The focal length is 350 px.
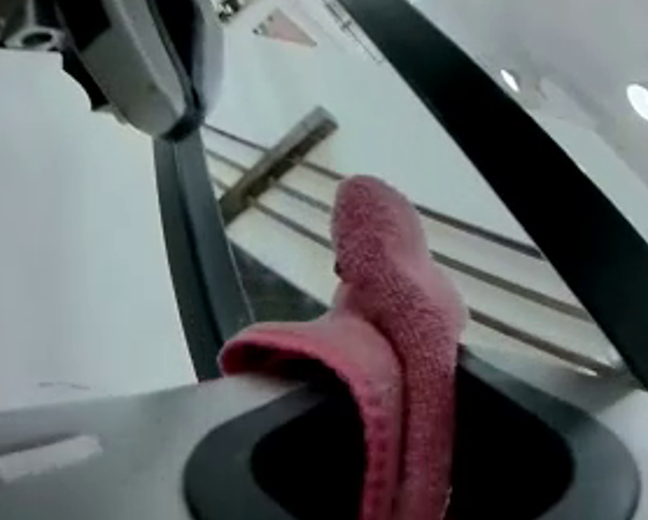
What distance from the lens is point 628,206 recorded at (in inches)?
37.07

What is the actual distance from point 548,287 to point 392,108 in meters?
1.162

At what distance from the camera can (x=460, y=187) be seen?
1391mm

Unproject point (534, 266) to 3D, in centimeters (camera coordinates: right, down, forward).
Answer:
(78.0, 5.5, 117.4)

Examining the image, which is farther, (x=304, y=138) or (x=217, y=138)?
(x=217, y=138)

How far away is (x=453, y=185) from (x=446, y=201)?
7.9cm

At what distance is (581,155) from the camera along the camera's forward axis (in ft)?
3.467

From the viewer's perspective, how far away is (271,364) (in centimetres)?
10.1

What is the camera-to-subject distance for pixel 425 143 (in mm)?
1523

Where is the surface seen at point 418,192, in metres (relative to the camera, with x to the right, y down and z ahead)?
(0.419, -0.300, 1.525)

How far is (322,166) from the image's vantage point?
6.351ft

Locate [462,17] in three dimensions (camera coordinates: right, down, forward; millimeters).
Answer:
(2567, -4808, 5501)

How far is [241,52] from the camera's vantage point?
277.4 centimetres

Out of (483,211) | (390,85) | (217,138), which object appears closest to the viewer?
(483,211)

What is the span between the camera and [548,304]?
44.51 inches

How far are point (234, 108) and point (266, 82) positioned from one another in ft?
1.202

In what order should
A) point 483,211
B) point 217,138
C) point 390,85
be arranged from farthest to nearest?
point 217,138, point 390,85, point 483,211

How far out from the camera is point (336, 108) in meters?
1.929

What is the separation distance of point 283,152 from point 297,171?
137 millimetres

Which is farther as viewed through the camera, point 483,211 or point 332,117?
point 332,117

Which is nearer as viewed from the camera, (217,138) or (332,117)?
(332,117)

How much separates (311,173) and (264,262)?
571mm

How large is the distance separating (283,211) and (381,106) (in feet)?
2.717
